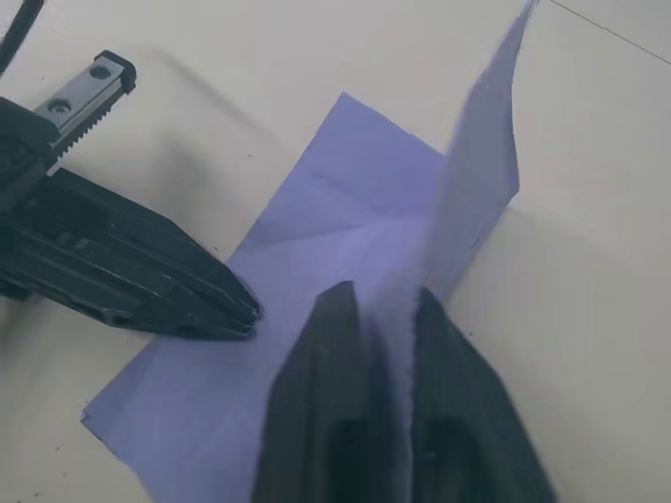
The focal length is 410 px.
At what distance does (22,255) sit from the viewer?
0.11m

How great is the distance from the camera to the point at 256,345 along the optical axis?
0.12 metres

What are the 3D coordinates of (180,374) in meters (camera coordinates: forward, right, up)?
(0.116, -0.044, -0.036)

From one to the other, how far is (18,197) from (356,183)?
0.10 m

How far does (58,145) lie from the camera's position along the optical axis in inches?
4.36

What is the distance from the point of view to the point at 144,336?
0.12 m

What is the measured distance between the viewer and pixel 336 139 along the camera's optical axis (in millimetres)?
152

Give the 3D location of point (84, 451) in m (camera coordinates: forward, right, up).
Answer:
(0.109, -0.068, -0.055)

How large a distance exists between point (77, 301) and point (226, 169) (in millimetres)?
67

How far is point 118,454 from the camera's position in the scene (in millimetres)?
108

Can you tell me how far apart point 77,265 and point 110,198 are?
0.075ft

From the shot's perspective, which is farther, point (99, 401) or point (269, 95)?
point (269, 95)

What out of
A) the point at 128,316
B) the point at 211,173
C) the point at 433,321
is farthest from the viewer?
the point at 211,173

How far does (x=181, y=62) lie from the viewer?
0.17 metres

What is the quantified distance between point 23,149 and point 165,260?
0.04 m

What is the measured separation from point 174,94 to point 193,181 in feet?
0.15

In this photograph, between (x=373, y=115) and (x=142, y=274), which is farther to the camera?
(x=373, y=115)

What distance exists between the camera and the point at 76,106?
0.387 ft

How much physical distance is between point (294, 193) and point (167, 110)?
0.07 meters

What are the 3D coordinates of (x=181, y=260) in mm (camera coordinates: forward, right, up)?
(116, -43, -3)

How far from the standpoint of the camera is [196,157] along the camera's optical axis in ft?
0.50

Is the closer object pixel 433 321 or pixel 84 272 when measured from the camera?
pixel 433 321

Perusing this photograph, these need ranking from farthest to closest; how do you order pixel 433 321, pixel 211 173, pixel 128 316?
pixel 211 173 → pixel 128 316 → pixel 433 321
